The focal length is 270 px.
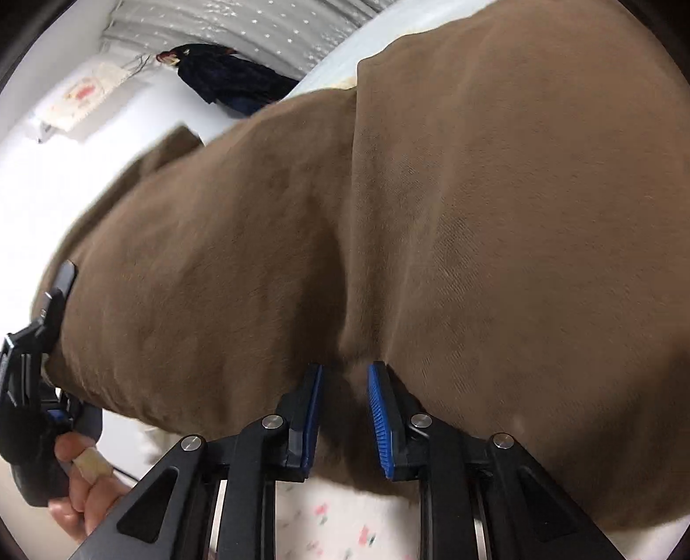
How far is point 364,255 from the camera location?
0.114 m

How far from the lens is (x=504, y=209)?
3.07 inches

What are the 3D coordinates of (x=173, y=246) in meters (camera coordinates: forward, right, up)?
(0.122, -0.090, 0.019)

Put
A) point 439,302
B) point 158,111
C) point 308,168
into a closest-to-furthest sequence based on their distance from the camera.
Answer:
point 439,302
point 308,168
point 158,111

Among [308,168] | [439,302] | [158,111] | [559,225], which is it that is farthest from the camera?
[158,111]

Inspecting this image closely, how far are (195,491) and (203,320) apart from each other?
8.1 centimetres

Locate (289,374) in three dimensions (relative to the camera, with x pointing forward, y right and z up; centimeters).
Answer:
(10.8, -2.4, -4.0)

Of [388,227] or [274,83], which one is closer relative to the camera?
[388,227]

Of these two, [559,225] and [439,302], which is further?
[439,302]

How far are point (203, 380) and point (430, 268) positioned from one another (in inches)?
4.31

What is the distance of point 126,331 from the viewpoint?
114 millimetres

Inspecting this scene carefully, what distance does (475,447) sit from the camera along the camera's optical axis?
0.061 meters

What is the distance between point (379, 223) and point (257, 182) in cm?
6.3

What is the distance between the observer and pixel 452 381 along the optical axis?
0.085 meters

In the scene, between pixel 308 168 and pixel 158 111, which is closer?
pixel 308 168

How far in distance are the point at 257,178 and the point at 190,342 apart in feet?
0.278

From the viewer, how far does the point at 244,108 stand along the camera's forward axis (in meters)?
1.909

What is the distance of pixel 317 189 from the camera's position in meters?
0.127

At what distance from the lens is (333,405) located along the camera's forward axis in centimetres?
11.0

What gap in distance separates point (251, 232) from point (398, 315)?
0.074 m

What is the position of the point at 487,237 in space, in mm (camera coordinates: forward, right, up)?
(81, 47, 15)

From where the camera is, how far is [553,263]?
0.213 ft

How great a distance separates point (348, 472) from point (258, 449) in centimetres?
6.8
